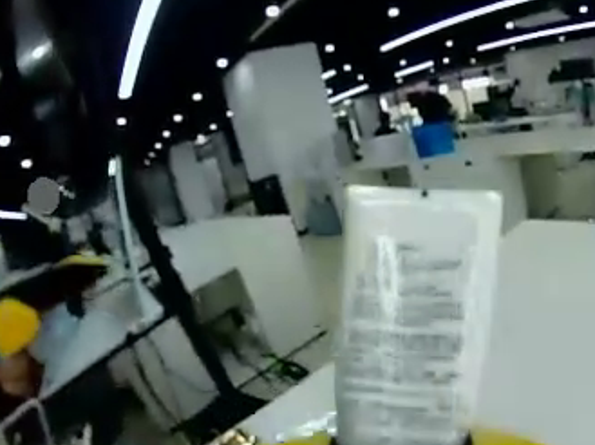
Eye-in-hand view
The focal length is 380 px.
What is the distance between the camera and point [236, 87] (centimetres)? 492.6 centimetres
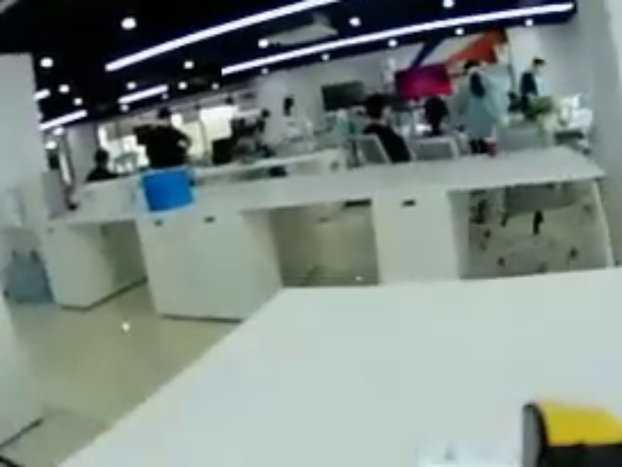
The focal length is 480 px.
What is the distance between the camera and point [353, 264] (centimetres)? 379.0 centimetres
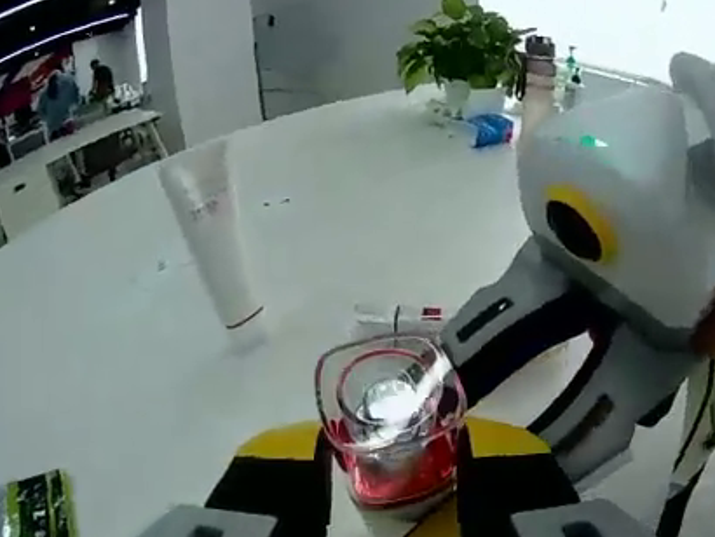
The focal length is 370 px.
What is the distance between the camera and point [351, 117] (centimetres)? 104.3 centimetres
